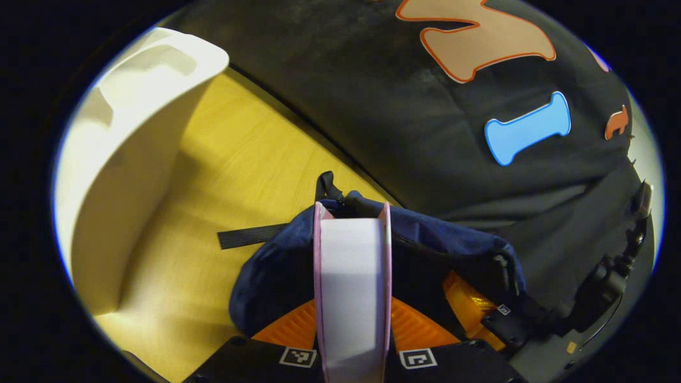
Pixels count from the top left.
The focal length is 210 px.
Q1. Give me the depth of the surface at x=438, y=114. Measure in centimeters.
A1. 35.5 centimeters.

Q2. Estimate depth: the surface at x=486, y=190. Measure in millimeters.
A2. 500 millimeters.

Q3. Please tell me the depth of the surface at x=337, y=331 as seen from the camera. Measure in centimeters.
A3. 8.2 centimeters.

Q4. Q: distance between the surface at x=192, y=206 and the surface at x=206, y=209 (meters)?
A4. 0.020 meters.

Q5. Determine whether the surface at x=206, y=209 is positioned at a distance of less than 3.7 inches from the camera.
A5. Nope.

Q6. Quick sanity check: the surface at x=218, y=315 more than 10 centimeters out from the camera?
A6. Yep.

